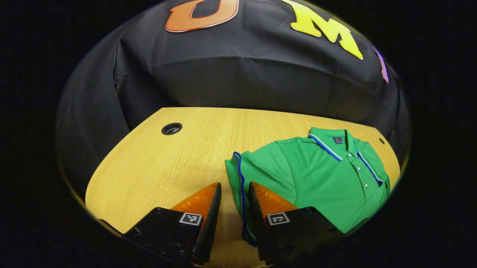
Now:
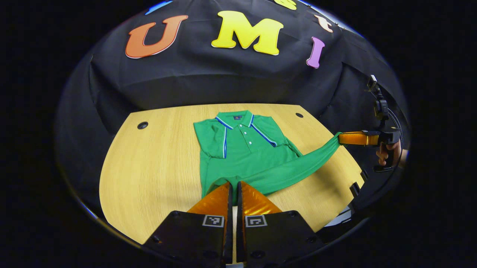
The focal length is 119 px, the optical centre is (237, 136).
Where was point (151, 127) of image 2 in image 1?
[186, 133]
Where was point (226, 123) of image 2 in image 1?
[331, 150]
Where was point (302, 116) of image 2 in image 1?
[383, 142]
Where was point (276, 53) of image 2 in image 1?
[361, 57]
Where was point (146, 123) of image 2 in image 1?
[179, 126]
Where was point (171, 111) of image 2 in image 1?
[226, 114]
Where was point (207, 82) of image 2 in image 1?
[290, 77]
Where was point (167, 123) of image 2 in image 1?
[218, 133]
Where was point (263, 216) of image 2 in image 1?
on the gripper
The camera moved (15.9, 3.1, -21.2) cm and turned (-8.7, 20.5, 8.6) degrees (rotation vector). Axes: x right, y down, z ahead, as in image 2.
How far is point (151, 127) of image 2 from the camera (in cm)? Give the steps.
Same point in image 1: (186, 133)
Lens distortion: too large to triangulate
Depth by eye ≈ 38.6 cm
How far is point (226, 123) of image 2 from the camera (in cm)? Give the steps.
Same point in image 1: (331, 150)
Lens distortion: too large to triangulate
Depth by eye ≈ 45.1 cm
